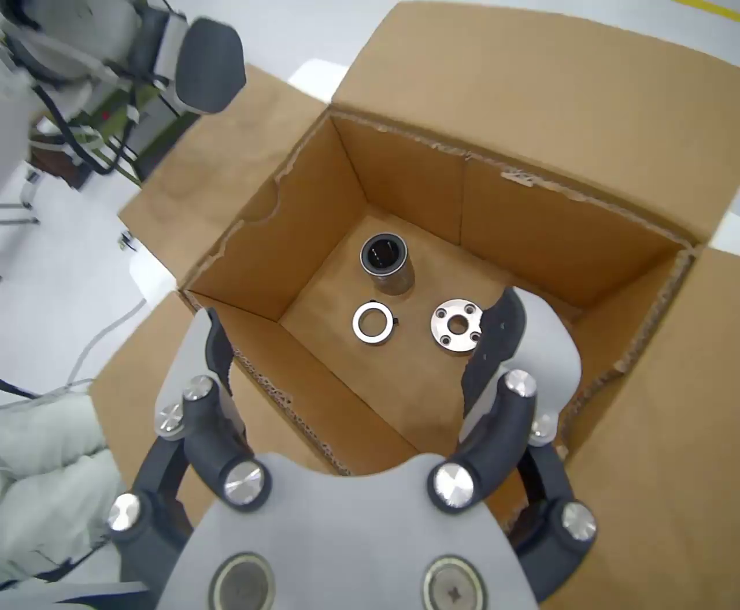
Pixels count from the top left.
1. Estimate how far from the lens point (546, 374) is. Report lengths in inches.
Point (546, 374) sits about 2.8 inches away.
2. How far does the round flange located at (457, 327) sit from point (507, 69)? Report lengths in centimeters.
My estimate is 23.2 centimeters.
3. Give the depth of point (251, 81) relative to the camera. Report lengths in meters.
Approximately 0.284 meters.
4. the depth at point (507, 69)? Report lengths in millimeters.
Around 193 millimeters.
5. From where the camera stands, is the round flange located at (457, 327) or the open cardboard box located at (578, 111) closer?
The open cardboard box is in front.
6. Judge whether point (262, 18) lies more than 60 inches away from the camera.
Yes.
